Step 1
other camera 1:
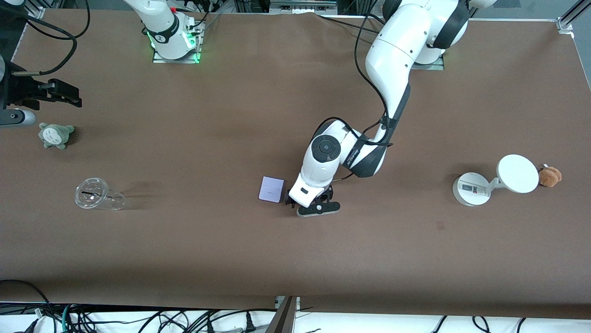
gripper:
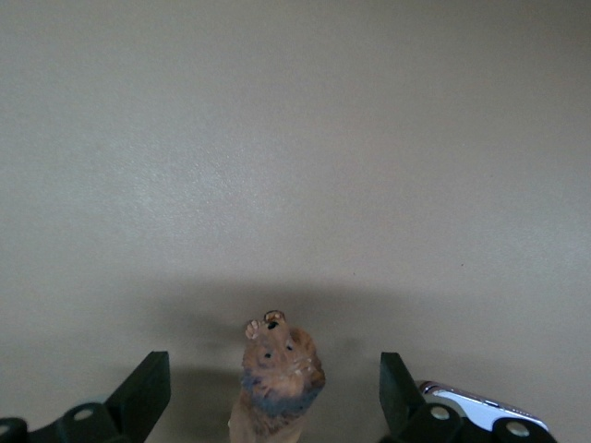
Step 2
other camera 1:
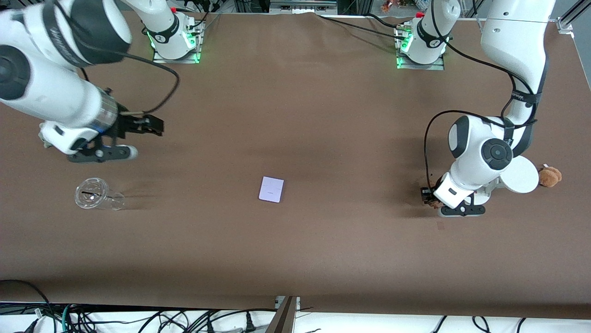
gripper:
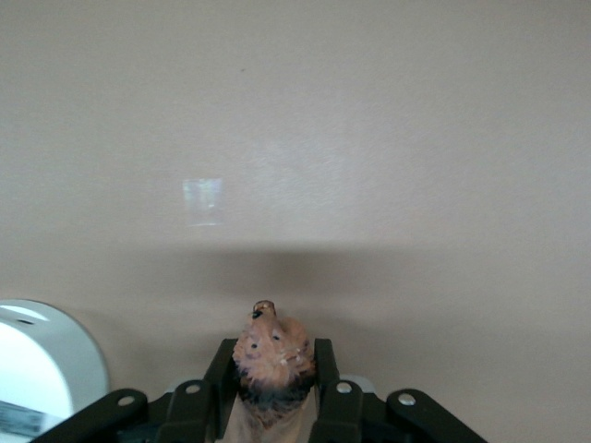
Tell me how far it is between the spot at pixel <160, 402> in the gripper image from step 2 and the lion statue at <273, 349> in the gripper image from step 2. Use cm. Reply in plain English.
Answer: Roughly 4.1 cm in a straight line.
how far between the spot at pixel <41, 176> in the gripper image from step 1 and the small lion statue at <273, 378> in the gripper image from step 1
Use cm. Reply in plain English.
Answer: 16.0 cm or so.
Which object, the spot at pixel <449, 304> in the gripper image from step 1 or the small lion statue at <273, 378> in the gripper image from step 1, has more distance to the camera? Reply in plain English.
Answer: the spot at pixel <449, 304> in the gripper image from step 1
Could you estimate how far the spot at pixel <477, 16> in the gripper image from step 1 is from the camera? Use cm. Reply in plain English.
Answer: 22.4 cm, roughly.
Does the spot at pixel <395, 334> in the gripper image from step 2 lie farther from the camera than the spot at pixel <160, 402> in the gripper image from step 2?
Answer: Yes.
